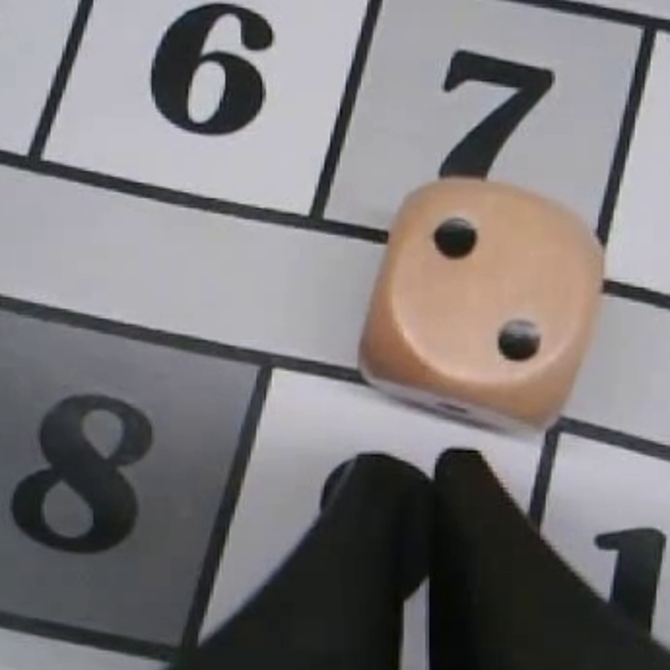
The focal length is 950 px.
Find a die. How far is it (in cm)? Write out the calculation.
Pixel: (486, 298)
Endpoints: (379, 269), (591, 332)
Apparent span = √((591 - 379)² + (332 - 269)²) = 221 px
Real span ≈ 2.9 cm
Depth = focal length · real span / apparent span = 950 · 2.9 / 221 = 12.5 cm
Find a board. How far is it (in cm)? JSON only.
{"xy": [101, 133], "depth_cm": 15.7}
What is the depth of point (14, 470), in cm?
14.8
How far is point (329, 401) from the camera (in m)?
0.149
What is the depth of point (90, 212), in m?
0.155
